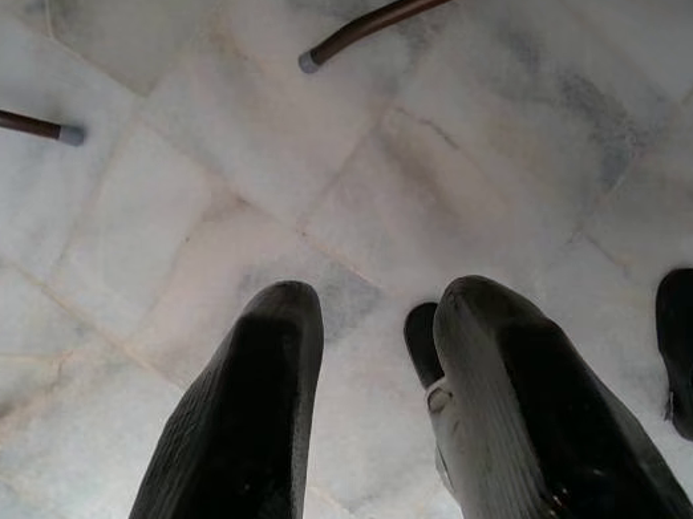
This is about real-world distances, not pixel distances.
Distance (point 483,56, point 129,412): 64.2cm.
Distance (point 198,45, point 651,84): 57.6cm.
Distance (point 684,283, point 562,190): 17.7cm.
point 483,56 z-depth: 67.6cm.
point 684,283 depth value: 63.3cm.
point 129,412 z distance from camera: 70.0cm.
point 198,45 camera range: 72.4cm.
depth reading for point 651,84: 65.6cm.
